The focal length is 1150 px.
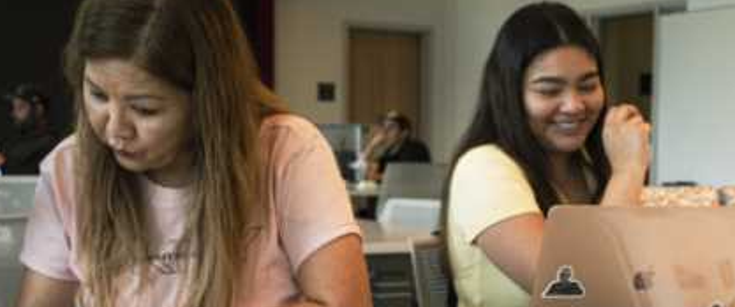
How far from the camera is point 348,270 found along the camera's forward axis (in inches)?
70.1

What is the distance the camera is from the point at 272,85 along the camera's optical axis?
381 inches

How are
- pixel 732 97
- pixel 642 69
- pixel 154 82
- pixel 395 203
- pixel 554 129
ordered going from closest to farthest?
pixel 154 82, pixel 554 129, pixel 395 203, pixel 732 97, pixel 642 69

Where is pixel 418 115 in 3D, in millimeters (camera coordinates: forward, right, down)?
(10463, 471, -341)

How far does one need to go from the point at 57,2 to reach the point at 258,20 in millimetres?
1472

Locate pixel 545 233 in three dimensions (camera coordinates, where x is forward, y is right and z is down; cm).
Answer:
(158, 25, 11)

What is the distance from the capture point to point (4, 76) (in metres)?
8.69

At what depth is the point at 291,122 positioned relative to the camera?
190cm

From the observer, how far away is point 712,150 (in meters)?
6.40

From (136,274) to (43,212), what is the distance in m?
0.17

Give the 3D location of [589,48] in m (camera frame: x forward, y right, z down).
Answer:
(2.27, 0.44, -0.21)

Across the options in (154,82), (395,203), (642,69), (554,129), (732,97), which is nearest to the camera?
(154,82)

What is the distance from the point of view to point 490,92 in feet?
7.56

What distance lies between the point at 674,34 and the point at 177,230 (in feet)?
17.6

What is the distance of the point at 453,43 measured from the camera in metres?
10.4

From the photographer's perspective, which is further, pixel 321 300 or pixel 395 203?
pixel 395 203

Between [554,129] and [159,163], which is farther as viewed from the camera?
[554,129]

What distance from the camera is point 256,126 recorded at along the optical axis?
70.8 inches

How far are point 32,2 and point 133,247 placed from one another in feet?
24.5

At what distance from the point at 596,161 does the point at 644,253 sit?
78cm

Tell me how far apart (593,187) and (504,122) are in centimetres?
28

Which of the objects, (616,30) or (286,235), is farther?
(616,30)

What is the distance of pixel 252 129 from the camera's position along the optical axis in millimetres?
1779
